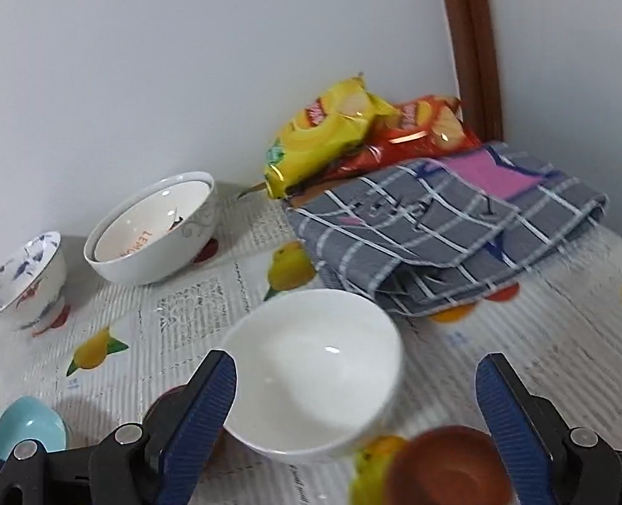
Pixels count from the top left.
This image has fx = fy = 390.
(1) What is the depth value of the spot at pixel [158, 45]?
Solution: That's 0.447 metres.
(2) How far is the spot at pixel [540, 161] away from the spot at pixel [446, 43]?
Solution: roughly 0.318 metres
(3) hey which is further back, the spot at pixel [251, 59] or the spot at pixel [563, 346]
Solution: The farther one is the spot at pixel [251, 59].
